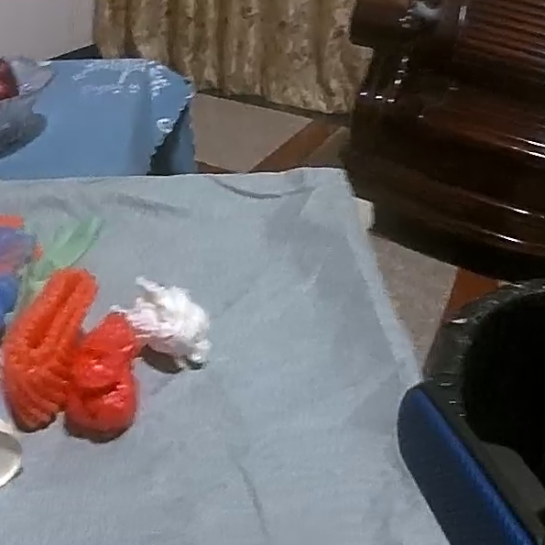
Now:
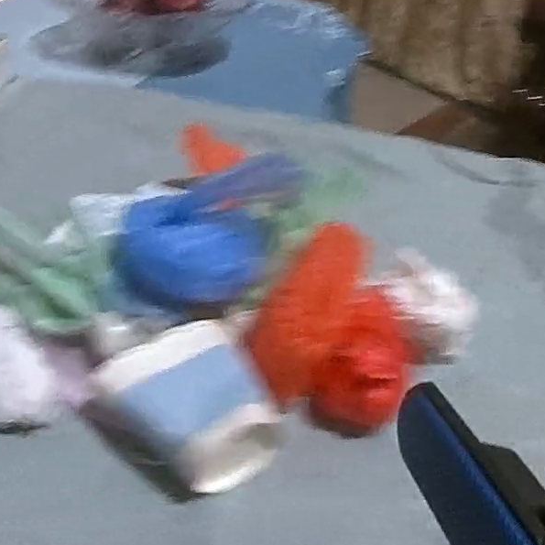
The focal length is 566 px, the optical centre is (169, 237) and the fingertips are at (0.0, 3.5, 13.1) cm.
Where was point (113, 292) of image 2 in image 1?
out of view
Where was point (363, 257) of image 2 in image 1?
[83, 292]
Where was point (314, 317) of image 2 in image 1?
[34, 347]
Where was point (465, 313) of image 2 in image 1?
[194, 322]
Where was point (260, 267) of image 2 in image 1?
[2, 314]
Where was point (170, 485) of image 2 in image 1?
out of view
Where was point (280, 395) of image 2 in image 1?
[16, 411]
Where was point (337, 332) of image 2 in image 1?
[50, 355]
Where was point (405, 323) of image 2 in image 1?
[148, 340]
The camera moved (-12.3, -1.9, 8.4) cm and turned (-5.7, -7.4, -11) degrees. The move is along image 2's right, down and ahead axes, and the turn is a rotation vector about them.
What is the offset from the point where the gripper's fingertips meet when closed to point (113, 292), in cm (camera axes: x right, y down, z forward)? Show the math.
Same point in image 1: out of view, so can't triangulate
Depth by eye ≈ 31.6 cm
Right of the camera = (x - centre x) · depth / focal length = (113 - 169) · 31.6 / 566 = -3.1 cm
Down from the camera = (y - centre y) · depth / focal length = (292 - 237) · 31.6 / 566 = 3.1 cm
Offset = (right, down, depth) - fingertips = (-3.1, 3.1, 31.6) - (0.0, 3.5, 13.1) = (-3.1, -0.4, 18.5) cm
If I closed now, would that point be between the fingertips? no
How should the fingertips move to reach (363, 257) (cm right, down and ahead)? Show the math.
Same point in image 1: (83, 292)
Lens distortion: small
With the camera's turn undone = (83, 292) rotated by (5.7, 7.4, 11) degrees = (153, 225)
Parallax in x = 153 - 363 = -210 px
Pixels from centre = 153 - 169 = -16 px
Depth = (focal length · move right - pixels from centre · move ahead) / parallax = (566 · (-12.3) - (-16) · 8.4) / (-210) = (-6961.8 - (-134.4)) / (-210) = -6827.4 / (-210) = 32.5 cm
Right of the camera ≈ 11.6 cm
Down from the camera ≈ 1.2 cm
Offset = (right, down, depth) - fingertips = (11.6, 1.2, 32.5) - (0.0, 3.5, 13.1) = (11.6, -2.3, 19.4) cm
If I closed now, would that point be between the fingertips? no
